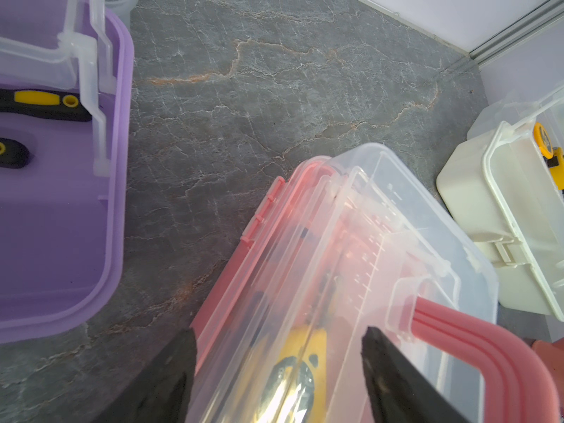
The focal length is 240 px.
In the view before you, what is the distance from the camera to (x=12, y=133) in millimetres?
149

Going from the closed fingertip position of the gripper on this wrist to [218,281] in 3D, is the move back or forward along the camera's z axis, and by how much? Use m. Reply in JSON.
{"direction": "forward", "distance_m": 0.100}

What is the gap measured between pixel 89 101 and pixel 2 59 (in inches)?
1.08

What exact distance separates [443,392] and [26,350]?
0.850 ft

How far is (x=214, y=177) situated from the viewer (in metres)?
0.212

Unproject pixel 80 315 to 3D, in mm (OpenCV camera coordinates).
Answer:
(-86, 41, 98)

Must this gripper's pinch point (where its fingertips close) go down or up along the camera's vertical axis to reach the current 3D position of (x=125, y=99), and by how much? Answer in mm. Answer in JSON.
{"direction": "up", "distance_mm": 105}

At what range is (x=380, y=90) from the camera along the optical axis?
362 millimetres

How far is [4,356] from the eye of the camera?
132mm

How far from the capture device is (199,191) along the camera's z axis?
0.203 metres

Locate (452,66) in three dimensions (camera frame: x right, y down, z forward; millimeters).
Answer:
(357, -286, 510)

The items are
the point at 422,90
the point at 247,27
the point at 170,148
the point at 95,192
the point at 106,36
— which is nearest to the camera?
the point at 106,36

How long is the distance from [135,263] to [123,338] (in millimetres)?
47

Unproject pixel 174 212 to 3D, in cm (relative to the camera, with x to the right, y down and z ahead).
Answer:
(-8.8, 0.1, 19.0)

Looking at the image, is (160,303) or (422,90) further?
(422,90)

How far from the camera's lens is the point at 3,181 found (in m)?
0.143

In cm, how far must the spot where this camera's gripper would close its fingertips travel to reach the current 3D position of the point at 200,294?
11.3

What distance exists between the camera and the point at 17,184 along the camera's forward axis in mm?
146

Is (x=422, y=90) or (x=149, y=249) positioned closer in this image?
(x=149, y=249)

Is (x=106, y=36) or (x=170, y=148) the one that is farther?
(x=170, y=148)

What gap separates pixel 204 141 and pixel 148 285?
0.399 ft

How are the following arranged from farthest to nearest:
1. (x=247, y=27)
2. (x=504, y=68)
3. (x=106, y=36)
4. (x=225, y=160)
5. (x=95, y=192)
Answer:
(x=504, y=68), (x=247, y=27), (x=225, y=160), (x=95, y=192), (x=106, y=36)

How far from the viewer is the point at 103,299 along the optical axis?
104 millimetres

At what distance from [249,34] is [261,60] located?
0.030 m

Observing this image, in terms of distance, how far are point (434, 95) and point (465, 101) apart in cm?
12.5

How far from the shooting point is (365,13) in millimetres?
382

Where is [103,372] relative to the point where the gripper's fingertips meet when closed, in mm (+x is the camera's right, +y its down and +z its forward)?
(-114, 50, 56)
